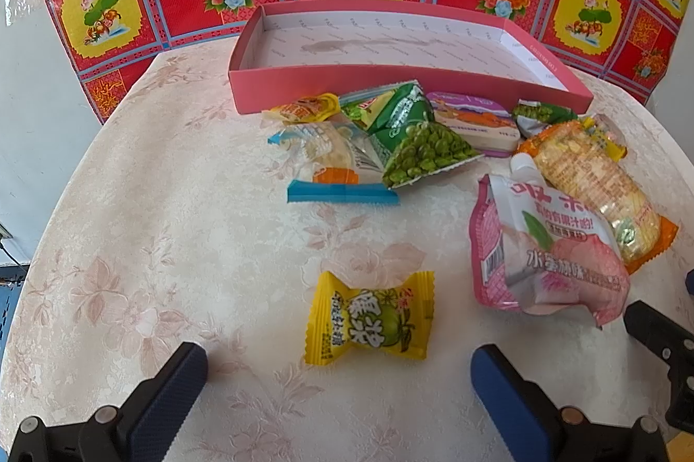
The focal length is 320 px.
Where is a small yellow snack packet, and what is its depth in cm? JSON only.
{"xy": [392, 319], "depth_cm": 10.5}
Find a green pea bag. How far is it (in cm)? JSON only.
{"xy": [412, 148], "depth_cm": 13.5}
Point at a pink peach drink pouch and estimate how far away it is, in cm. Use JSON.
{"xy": [542, 253], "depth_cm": 9.7}
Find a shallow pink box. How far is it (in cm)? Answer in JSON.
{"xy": [305, 47], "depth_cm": 24.0}
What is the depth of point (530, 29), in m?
0.261
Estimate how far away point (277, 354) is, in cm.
11.5
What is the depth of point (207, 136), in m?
0.179
